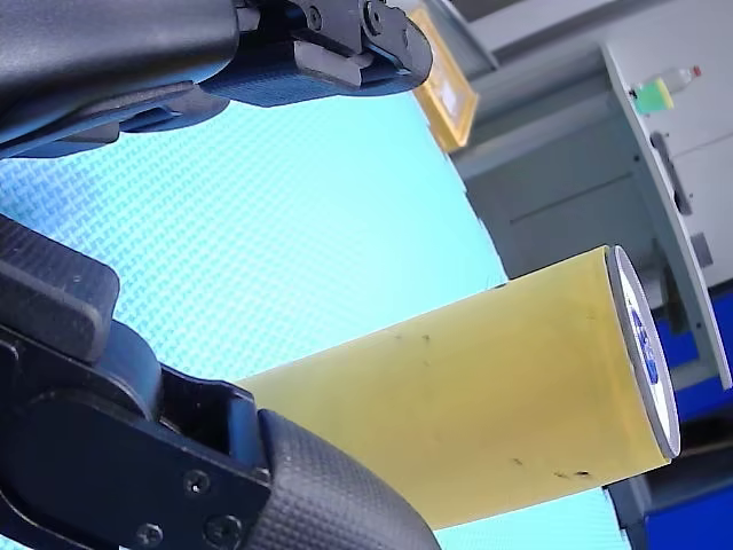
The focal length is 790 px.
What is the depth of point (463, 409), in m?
0.163
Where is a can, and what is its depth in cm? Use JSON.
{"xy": [481, 391], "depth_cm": 16.1}
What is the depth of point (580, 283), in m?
0.158
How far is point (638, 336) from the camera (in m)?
0.151
